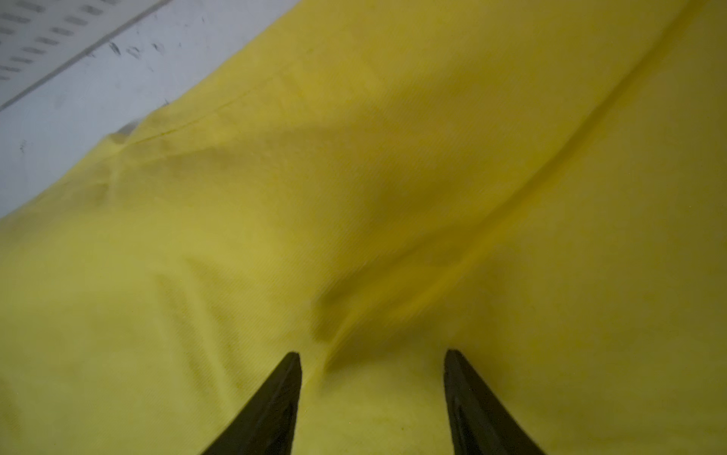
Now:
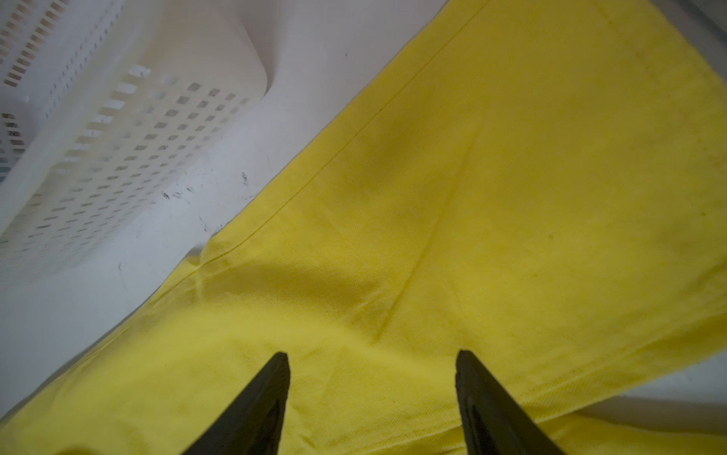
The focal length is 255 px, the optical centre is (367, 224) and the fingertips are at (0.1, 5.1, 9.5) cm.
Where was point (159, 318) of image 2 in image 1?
[43, 222]
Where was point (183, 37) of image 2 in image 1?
out of view
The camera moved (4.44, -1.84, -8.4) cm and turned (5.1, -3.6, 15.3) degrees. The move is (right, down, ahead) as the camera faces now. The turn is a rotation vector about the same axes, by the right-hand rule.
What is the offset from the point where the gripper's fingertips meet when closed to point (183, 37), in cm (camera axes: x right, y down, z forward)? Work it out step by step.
In image 1: out of view, so can't triangulate
Depth by eye ≈ 11.0 cm
Right of the camera ≈ -8.0 cm
Down from the camera ≈ -7.5 cm
From the fingertips = (right, down, depth) - fingertips = (-8.0, -7.5, 11.0) - (0.1, 5.1, 9.5) = (-8.1, -12.6, 1.5) cm
Between the fingers? no
